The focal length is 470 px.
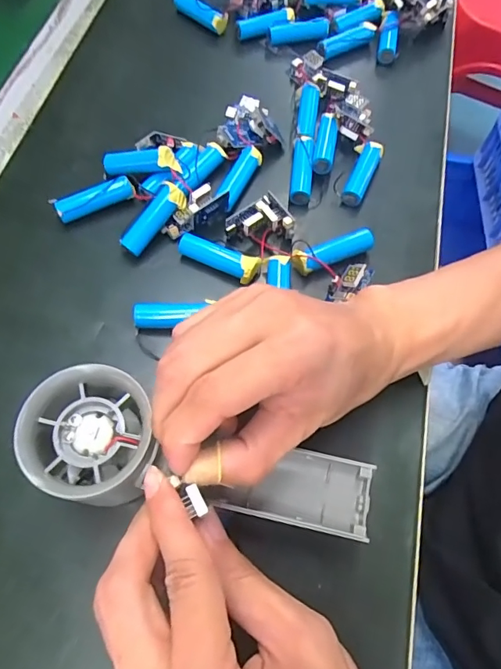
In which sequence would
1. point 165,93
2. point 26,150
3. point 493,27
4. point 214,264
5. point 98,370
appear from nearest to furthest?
1. point 98,370
2. point 214,264
3. point 26,150
4. point 165,93
5. point 493,27

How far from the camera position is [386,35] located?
37.7cm

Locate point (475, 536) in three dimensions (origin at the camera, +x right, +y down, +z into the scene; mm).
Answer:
(168, 151, 348)

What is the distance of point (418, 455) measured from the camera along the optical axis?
0.257 metres

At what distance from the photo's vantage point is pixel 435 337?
0.239 meters

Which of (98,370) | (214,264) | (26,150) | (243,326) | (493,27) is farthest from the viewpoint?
(493,27)

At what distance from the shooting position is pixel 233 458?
0.189 m

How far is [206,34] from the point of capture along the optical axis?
0.393 m

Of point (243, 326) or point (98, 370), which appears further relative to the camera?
point (98, 370)

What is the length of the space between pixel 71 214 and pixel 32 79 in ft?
0.481

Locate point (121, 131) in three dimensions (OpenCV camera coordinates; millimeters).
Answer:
(-99, -155, 356)

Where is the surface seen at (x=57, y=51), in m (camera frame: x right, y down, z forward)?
(-0.156, -0.229, 0.376)

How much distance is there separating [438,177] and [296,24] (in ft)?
0.575

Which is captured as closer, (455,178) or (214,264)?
(214,264)

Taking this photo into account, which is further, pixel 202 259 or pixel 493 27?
pixel 493 27

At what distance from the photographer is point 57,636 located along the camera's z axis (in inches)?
8.36

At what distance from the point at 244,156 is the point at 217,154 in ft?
0.064

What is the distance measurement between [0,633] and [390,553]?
189 millimetres

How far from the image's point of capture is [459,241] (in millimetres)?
1000

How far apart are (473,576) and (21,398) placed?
0.329 m

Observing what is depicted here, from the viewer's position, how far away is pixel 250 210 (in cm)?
29.9

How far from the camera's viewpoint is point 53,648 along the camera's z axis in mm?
211

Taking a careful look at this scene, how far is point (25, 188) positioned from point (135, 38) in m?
0.178
